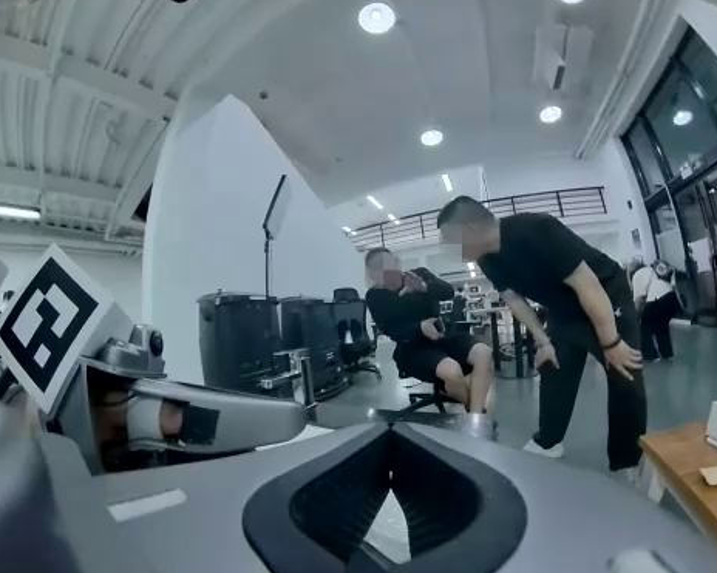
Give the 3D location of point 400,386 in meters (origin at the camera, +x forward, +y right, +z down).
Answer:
(2.351, 0.447, 1.092)

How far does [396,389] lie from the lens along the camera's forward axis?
2.264 meters

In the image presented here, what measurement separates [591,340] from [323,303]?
7.534 ft

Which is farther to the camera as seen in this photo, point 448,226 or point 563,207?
point 563,207

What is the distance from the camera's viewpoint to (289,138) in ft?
18.687

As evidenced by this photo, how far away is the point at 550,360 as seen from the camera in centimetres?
77.3

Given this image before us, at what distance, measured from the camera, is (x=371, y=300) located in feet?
4.710

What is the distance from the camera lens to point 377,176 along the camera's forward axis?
707.7 centimetres

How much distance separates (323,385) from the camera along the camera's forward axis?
2216 millimetres

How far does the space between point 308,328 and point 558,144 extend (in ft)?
24.544

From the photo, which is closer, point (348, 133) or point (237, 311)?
point (237, 311)

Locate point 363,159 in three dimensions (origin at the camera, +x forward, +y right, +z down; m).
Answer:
(6.488, 0.090, -3.712)

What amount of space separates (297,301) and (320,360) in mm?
632

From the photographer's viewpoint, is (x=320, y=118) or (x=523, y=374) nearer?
(x=523, y=374)

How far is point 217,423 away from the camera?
103 millimetres

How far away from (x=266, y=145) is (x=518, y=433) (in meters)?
4.063

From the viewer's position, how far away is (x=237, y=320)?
1.565 meters

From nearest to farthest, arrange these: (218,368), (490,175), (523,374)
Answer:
(218,368)
(523,374)
(490,175)

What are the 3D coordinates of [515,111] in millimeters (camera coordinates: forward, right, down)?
(4139, 3524, -4290)

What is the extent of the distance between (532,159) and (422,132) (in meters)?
3.210

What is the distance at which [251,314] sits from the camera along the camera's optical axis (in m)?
1.636

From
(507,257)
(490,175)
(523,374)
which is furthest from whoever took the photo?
(490,175)

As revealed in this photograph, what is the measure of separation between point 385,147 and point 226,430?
7.118 metres
